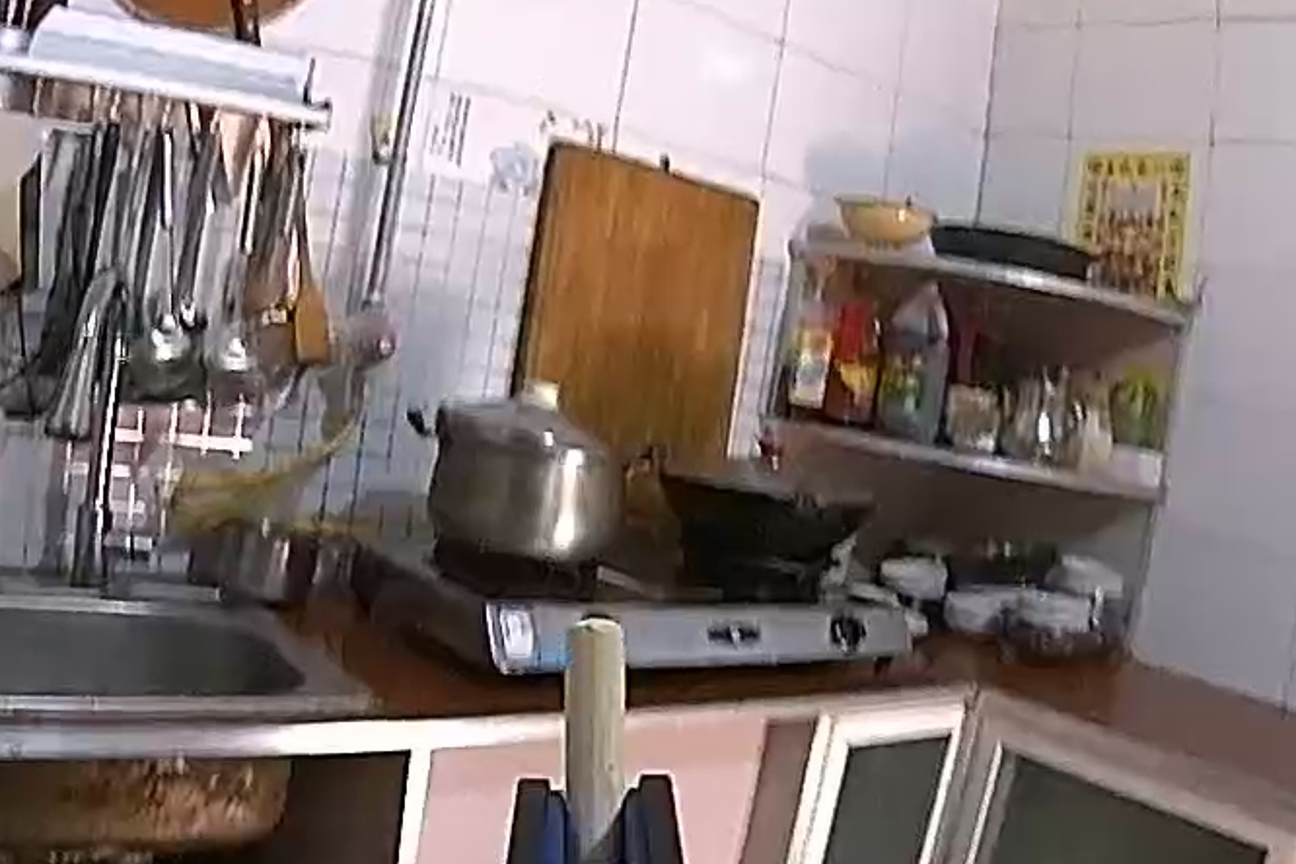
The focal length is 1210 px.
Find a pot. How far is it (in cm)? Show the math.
Location: (518, 481)
Endpoints: (427, 499), (618, 460)
Size in the image = sqrt((618 - 427)^2 + (499 - 460)^2) = 195 px
Actual size: about 23.5 cm
Distance from the camera = focal length * actual size / size in the image = 1210 * 23.5 / 195 = 145.8 cm
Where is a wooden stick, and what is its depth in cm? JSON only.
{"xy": [594, 647], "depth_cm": 13.4}
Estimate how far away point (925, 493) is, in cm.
235.0
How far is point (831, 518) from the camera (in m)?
1.65
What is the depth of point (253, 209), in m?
1.50
